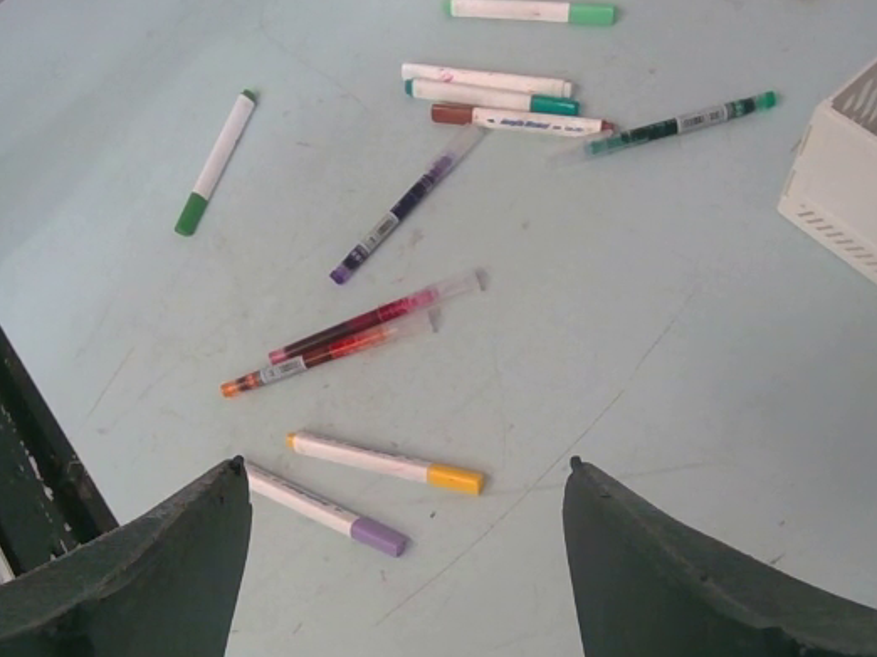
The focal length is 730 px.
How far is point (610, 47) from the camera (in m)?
0.486
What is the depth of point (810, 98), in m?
0.437
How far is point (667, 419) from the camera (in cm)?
39.9
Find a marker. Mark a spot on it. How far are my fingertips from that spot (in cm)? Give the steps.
Where the fingertips would meet: at (404, 476), depth ≈ 14.9 cm
Marker: at (190, 215), depth ≈ 52.5 cm
Forward = object depth − fingertip depth = 52.5 − 14.9 = 37.6 cm
Right of the fingertips ≈ -15.9 cm
Down from the fingertips ≈ -14.6 cm
Straight-line distance = √(forward² + right² + down²) = √(37.6² + (-15.9)² + (-14.6)²) = 43.4 cm
